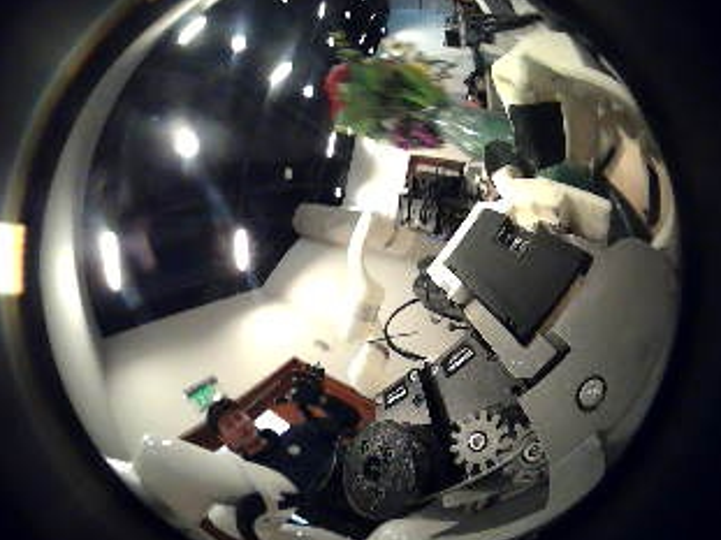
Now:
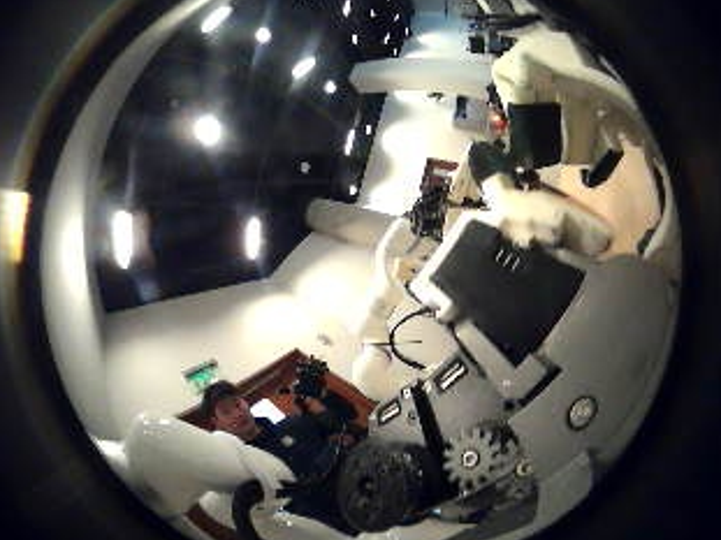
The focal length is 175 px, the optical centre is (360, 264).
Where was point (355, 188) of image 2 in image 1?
[341, 191]
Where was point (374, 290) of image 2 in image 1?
[362, 294]
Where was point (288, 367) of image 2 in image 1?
[287, 376]
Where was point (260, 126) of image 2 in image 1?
[241, 134]
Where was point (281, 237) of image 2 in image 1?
[269, 245]
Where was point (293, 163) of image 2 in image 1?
[276, 169]
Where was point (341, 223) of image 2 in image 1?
[329, 227]
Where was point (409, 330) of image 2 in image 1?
[402, 323]
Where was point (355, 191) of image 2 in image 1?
[341, 193]
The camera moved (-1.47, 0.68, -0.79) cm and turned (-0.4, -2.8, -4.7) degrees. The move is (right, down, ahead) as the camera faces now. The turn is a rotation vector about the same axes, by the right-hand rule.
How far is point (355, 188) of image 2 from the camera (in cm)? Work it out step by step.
Same point in image 1: (341, 191)
Lens distortion: small
Corrected for the turn = (341, 191) rotated by (0.4, 2.8, 4.7) degrees = (356, 189)
Shift in x = 356 - 355 = 1 px, too small to triangulate
Depth by eye ≈ 373.6 cm
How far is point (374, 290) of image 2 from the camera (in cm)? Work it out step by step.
Same point in image 1: (362, 294)
Lens distortion: small
Corrected for the turn = (362, 294) rotated by (0.4, 2.8, 4.7) degrees = (368, 293)
Shift in x = 368 - 374 = -6 px, too small to triangulate
Depth by eye ≈ 44.8 cm
